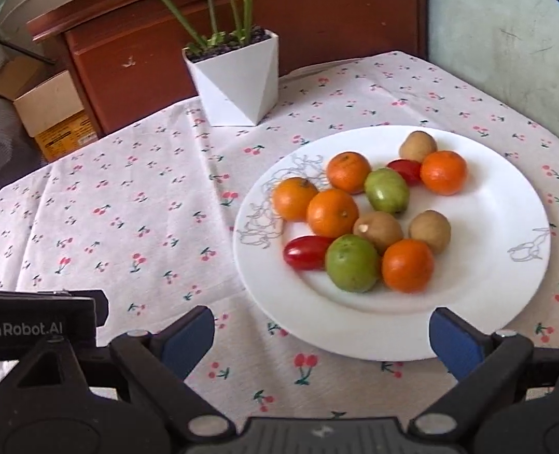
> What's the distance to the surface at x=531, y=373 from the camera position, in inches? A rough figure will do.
3 in or so.
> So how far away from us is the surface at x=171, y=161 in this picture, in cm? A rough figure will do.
Roughly 37 cm from the viewpoint.
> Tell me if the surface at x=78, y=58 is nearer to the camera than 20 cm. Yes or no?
No.
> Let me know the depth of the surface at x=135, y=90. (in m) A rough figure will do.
It's about 0.42 m away.
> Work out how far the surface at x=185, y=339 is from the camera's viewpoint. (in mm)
Looks like 106 mm.
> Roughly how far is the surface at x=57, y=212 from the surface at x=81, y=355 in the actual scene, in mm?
Roughly 322 mm in a straight line.
